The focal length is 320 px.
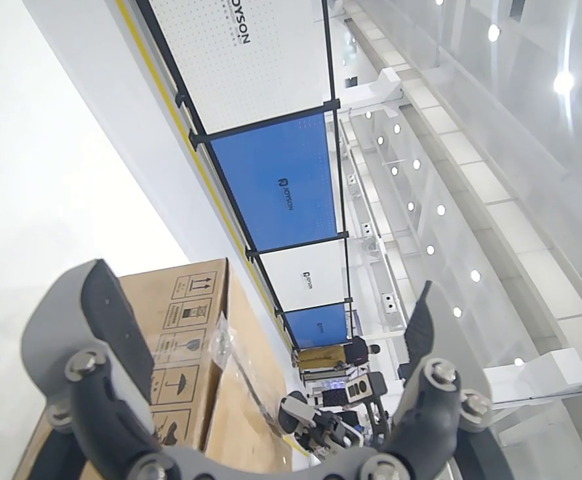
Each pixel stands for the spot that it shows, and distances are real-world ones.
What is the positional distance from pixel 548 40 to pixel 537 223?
4.155 metres

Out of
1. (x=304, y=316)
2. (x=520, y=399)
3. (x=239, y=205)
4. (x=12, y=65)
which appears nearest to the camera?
(x=12, y=65)

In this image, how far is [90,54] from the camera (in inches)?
52.11

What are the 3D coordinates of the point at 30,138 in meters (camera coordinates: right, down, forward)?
(-0.270, -0.107, 0.307)

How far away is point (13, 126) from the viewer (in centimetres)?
28.9

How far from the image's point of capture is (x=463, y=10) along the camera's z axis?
8741 millimetres

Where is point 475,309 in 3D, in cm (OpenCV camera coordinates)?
(513.3, 193.2, 879.1)

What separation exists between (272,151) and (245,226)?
0.888m

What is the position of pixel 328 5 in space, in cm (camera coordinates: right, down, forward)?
(22.0, -142.3, 198.8)

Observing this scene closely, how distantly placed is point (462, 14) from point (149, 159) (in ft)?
34.620

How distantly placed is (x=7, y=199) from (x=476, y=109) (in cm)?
1122.0

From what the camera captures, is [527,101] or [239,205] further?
[527,101]

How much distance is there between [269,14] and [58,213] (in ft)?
6.896

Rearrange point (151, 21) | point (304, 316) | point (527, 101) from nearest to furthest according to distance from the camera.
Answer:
1. point (151, 21)
2. point (304, 316)
3. point (527, 101)

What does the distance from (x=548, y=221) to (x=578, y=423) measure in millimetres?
4567

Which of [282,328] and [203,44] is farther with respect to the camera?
[282,328]

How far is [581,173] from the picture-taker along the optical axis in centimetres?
701.2

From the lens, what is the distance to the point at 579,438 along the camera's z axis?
582.6 centimetres

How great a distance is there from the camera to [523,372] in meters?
6.376

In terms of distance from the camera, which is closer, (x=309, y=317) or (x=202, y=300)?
(x=202, y=300)

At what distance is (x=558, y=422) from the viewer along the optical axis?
6367mm

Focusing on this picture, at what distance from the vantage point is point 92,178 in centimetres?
39.2

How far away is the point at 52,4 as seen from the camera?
3.682 ft
